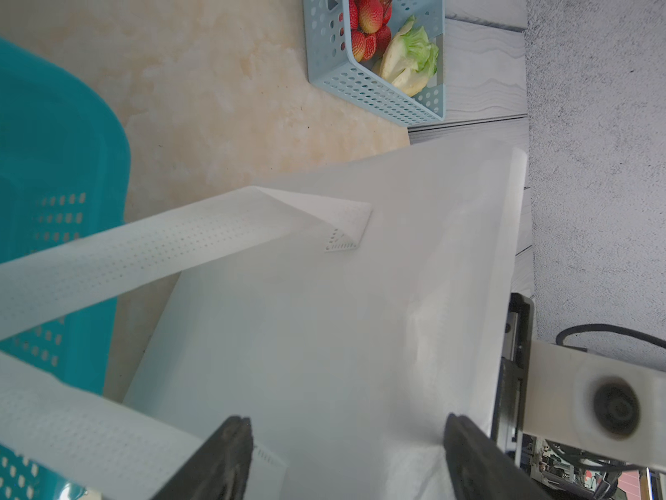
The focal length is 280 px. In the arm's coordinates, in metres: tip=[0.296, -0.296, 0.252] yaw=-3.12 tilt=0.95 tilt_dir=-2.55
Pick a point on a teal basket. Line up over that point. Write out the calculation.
Teal basket: pixel (38, 130)
Where the gripper would land: (137, 324)
Error right in the image ≈ -0.062 m
Error up in the image ≈ 0.115 m
Image right, in the arm's axes = (cos(yaw), sin(yaw)) = (cos(-3.12), sin(-3.12)) = (-1.000, -0.022)
Image up, in the arm's axes = (-sin(yaw), cos(yaw)) = (0.022, -1.000)
Move = error right × image right + error up × image up = -0.062 × (-1.000, -0.022) + 0.115 × (0.022, -1.000) = (0.065, -0.114) m
Target = tip + move = (0.296, -0.296) + (0.065, -0.114) = (0.361, -0.410) m
Length of the move = √(0.065² + (-0.114)²) = 0.131 m
Lined up already (within 0.02 m)? 0.131 ≥ 0.02, so no
